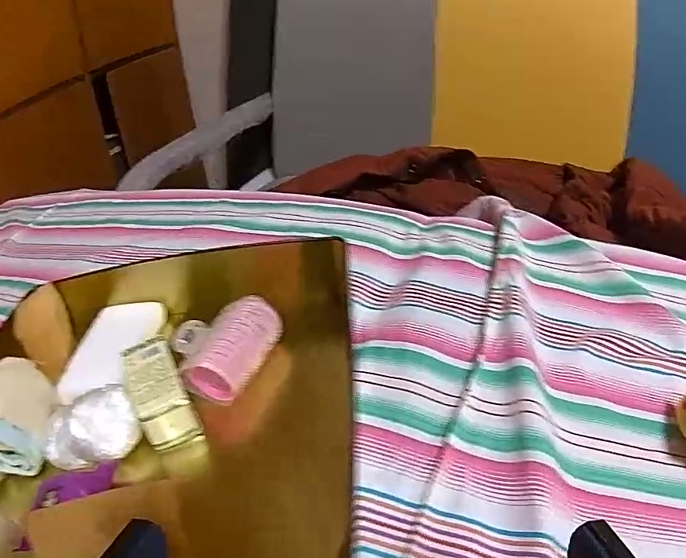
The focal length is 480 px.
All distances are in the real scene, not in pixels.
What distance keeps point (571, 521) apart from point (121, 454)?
24.5 centimetres

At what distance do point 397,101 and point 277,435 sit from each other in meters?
0.82

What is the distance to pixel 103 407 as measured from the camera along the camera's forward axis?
24.8 cm

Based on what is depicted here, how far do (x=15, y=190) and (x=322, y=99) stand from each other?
0.73m

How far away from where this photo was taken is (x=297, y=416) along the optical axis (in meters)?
0.27

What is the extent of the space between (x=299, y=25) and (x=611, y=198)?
0.74 meters

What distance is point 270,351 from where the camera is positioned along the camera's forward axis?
1.055 ft

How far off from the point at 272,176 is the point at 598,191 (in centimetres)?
76.0

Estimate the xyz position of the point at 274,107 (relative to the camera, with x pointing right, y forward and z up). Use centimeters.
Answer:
(-15.8, 106.8, 40.3)

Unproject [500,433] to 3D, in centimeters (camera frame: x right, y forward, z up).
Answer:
(8.6, 24.3, -8.2)

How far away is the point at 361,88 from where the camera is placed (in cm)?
96.1

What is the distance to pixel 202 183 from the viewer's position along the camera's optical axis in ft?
5.15

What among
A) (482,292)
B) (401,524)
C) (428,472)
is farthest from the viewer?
(482,292)

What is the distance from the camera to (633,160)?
671mm

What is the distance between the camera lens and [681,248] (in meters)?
0.43

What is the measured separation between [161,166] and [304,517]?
722 mm

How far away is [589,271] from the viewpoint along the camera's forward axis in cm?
36.6

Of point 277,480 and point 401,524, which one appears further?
point 277,480

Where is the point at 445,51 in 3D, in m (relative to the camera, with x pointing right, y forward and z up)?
(0.189, 0.856, 0.452)

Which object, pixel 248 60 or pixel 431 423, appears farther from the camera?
pixel 248 60

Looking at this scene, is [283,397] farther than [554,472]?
Yes

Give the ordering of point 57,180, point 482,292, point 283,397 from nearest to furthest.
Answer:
point 283,397 → point 482,292 → point 57,180

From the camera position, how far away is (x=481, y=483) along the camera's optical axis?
0.721 feet
